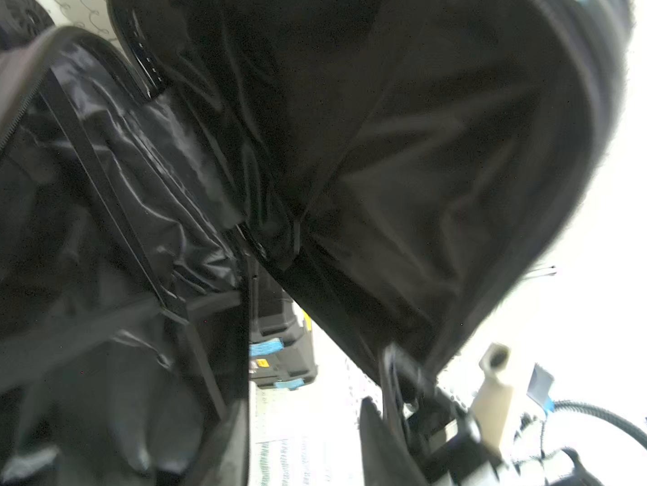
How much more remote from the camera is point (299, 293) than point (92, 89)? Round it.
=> Roughly 17 centimeters
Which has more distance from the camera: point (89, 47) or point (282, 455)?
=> Point (282, 455)
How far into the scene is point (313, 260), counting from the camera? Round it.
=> Roughly 43 centimeters
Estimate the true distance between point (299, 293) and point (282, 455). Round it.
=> Roughly 57 centimeters
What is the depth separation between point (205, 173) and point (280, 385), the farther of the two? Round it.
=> Roughly 45 centimeters
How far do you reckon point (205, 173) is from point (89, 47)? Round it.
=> Roughly 17 centimeters
